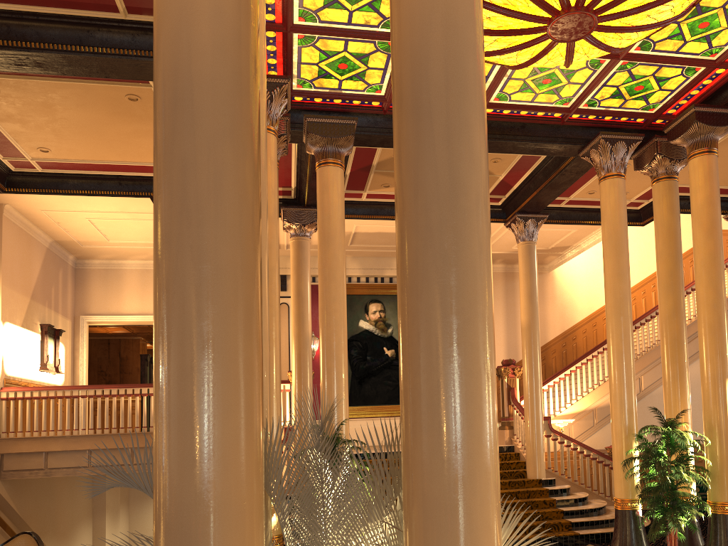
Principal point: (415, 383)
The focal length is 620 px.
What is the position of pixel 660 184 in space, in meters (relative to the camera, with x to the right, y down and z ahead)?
(3.48, -2.82, 8.76)

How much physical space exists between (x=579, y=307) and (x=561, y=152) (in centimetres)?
888

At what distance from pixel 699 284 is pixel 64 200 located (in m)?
10.7

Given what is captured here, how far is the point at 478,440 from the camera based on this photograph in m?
2.09

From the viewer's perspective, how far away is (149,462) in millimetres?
2354

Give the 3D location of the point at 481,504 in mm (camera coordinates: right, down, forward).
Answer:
(237, 407, 2074)

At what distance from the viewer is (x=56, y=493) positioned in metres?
13.5

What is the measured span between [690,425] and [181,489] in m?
8.05

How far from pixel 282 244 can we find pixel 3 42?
8283 mm

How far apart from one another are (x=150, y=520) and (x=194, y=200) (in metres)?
19.9

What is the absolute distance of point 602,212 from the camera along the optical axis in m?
8.66

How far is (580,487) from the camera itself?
11.6 m

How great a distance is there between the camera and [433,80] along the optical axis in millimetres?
2145

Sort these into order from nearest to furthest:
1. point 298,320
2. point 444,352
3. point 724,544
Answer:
1. point 444,352
2. point 724,544
3. point 298,320

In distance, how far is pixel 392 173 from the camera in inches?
403

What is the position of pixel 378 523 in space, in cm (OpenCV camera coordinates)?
(-14, 60, 266)

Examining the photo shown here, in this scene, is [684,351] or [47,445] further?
[47,445]

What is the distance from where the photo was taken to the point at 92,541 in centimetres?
1591

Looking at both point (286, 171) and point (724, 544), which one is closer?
point (724, 544)

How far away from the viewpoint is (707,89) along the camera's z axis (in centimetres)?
796

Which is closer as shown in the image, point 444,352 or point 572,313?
point 444,352

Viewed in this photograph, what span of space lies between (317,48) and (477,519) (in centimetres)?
638

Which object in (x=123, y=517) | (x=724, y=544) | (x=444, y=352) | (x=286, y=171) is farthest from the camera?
(x=123, y=517)
